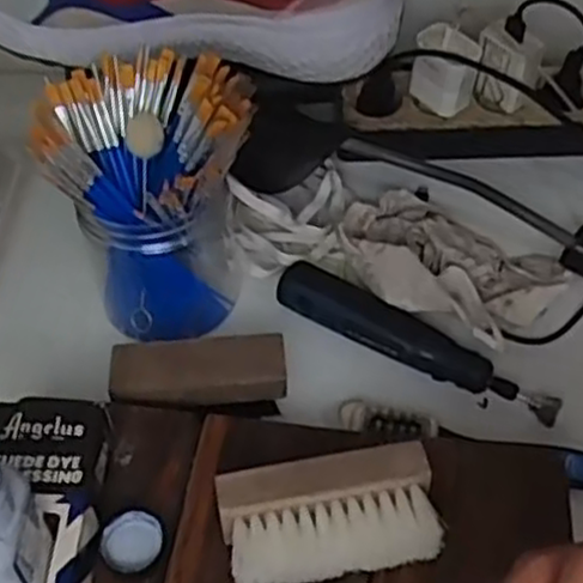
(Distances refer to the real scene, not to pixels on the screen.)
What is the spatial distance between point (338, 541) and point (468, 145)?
1.111 ft

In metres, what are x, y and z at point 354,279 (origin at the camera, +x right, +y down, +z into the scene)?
(0.040, -0.008, 0.549)

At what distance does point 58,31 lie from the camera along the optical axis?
0.561m

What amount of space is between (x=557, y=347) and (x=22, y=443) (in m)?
0.313

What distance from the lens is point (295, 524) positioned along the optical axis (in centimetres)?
37.9

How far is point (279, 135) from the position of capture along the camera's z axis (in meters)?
0.585

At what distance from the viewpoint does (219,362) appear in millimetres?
469

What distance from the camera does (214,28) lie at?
0.557 metres

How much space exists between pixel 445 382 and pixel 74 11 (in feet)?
1.085

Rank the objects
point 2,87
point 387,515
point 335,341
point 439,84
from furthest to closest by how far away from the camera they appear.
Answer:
1. point 2,87
2. point 439,84
3. point 335,341
4. point 387,515

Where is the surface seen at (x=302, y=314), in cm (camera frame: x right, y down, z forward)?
(0.6, 1.4, 52.8)

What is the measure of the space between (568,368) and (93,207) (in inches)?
11.35

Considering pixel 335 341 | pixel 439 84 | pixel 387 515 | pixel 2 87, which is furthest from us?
pixel 2 87

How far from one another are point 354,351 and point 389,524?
0.151 metres

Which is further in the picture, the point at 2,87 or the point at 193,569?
the point at 2,87

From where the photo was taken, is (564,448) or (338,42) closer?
(564,448)

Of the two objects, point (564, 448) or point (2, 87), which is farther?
point (2, 87)

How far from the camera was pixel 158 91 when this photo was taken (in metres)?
0.489

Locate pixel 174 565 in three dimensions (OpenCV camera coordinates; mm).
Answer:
(-53, 124, 393)

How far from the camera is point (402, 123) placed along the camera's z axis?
0.604 meters

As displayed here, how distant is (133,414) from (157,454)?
0.087 feet

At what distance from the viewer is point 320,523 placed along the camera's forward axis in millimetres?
381

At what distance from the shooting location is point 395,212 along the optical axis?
0.573 m
